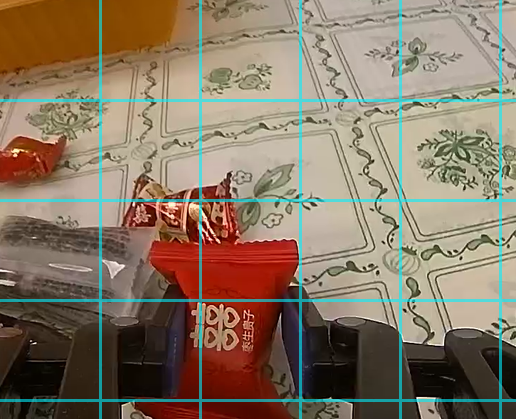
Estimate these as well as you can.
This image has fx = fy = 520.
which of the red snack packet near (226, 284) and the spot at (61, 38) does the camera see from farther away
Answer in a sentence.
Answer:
Comparing how far the red snack packet near (226, 284) and the spot at (61, 38) are from the camera, the farther is the spot at (61, 38).
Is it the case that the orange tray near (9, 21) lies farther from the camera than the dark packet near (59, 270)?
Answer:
yes
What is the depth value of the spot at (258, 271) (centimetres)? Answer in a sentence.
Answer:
From the lens, the spot at (258, 271) is about 13.9 cm away.
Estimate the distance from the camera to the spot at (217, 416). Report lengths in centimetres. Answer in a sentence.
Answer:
The spot at (217, 416) has a depth from the camera of 12.6 cm.
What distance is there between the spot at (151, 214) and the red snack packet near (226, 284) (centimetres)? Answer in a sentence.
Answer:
From the spot at (151, 214) to the red snack packet near (226, 284) it is 8.4 cm.
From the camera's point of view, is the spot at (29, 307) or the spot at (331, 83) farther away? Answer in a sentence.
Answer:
Of the two, the spot at (331, 83) and the spot at (29, 307), the farther is the spot at (331, 83).
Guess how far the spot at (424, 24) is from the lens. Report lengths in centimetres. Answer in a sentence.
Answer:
From the viewpoint of this photo, the spot at (424, 24) is 29.9 cm away.
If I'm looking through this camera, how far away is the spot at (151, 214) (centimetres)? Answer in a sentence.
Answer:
In this image, the depth of the spot at (151, 214) is roughly 21.1 cm.
